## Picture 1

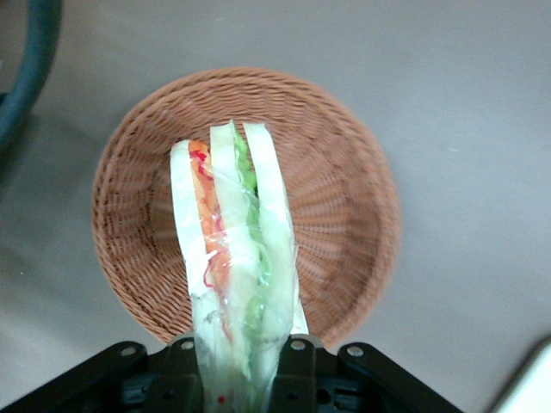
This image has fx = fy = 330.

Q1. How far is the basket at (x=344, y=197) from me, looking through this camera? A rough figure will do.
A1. 339 millimeters

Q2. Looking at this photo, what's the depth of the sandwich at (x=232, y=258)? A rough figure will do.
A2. 124 millimeters

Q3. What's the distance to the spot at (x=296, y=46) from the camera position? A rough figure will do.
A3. 327 millimeters

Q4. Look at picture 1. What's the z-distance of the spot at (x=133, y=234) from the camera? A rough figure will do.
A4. 354 millimeters

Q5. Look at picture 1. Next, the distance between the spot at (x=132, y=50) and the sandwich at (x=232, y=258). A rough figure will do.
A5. 314 millimeters

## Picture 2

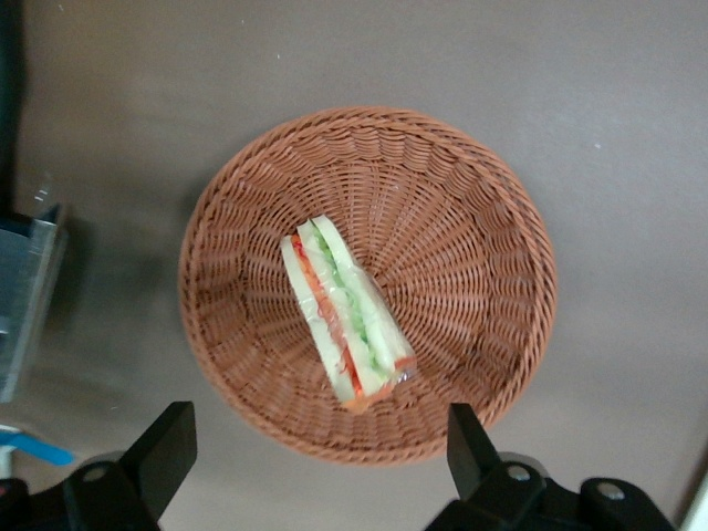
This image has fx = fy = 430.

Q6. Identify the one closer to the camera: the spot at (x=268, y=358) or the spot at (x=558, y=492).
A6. the spot at (x=558, y=492)

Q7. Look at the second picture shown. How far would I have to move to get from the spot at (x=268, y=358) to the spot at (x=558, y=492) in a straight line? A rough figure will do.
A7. 322 millimeters

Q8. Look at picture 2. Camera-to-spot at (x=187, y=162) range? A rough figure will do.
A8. 371 millimeters

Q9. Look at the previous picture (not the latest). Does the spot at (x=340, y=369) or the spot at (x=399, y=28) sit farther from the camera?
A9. the spot at (x=399, y=28)

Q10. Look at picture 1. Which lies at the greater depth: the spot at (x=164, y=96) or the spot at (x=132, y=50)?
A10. the spot at (x=132, y=50)

